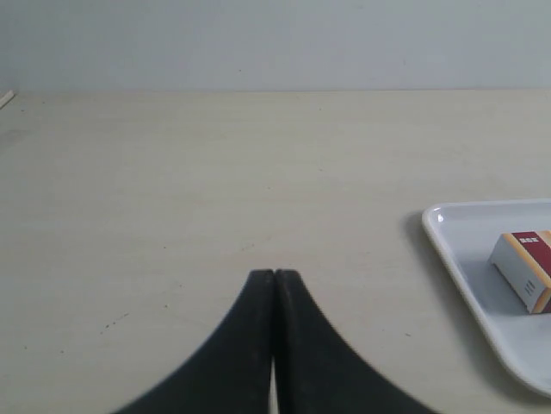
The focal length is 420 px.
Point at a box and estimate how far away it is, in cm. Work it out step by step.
Location: (527, 266)
Edges: (520, 232), (520, 298)
Apparent size = 298 - 232 = 66 px
True size ≈ 5.2 cm
Depth = focal length * true size / apparent size = 420 * 5.2 / 66 = 33.1 cm
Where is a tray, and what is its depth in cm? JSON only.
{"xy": [456, 260], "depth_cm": 36.8}
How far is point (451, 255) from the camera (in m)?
0.37
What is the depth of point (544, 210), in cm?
42.1
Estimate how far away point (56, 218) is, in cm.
41.0
